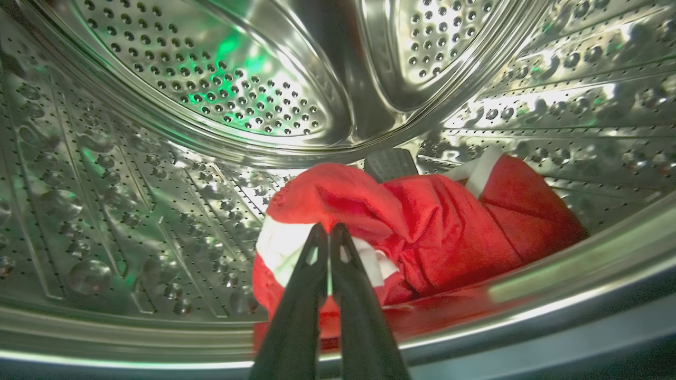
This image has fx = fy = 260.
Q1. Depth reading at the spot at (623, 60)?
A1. Roughly 21.5 cm.

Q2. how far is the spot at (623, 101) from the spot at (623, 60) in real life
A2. Roughly 3.9 cm.

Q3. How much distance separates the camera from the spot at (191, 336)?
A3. Roughly 16.2 cm.

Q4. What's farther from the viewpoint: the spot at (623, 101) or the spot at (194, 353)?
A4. The spot at (623, 101).

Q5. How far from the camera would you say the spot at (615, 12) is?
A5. Roughly 21.4 cm.

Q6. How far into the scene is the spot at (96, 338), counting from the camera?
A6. Roughly 14.2 cm.

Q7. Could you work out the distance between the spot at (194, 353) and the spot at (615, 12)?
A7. Roughly 42.6 cm.

